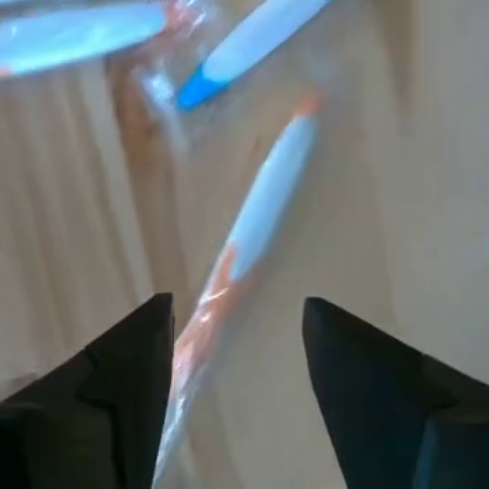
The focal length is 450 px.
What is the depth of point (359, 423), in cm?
7.7
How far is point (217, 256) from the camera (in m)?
0.155
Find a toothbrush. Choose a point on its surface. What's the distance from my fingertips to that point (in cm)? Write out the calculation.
Where the fingertips would meet: at (241, 324), depth ≈ 11.0 cm
Toothbrush: at (219, 63), depth ≈ 14.8 cm
Forward = object depth - fingertip depth = 14.8 - 11.0 = 3.8 cm
Right of the fingertips ≈ -0.3 cm
Down from the fingertips ≈ -8.0 cm
Total distance = √(forward² + right² + down²) = √(3.8² + (-0.3)² + (-8.0)²) = 8.9 cm
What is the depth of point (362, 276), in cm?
16.8
